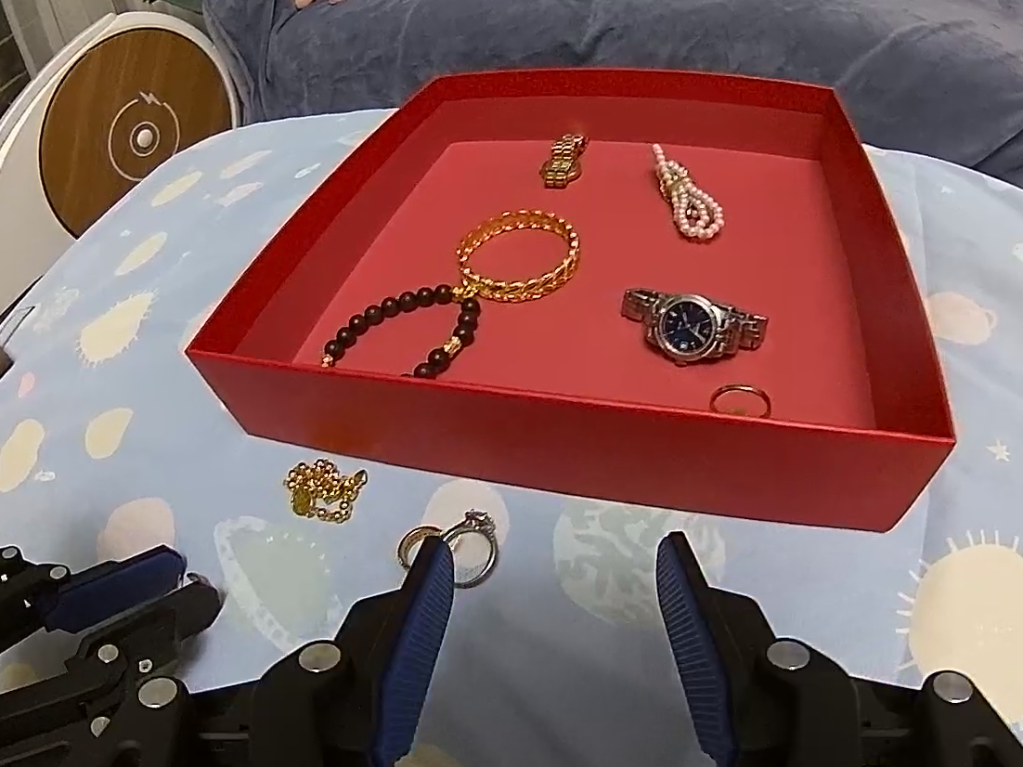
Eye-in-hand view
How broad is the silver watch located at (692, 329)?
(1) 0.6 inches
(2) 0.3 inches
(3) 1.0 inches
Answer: (3)
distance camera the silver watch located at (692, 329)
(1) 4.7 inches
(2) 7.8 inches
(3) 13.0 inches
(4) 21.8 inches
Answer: (2)
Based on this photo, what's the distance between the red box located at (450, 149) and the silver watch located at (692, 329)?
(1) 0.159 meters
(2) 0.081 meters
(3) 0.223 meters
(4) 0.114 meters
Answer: (3)
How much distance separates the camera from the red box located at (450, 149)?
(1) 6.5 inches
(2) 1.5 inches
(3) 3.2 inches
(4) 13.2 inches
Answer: (4)
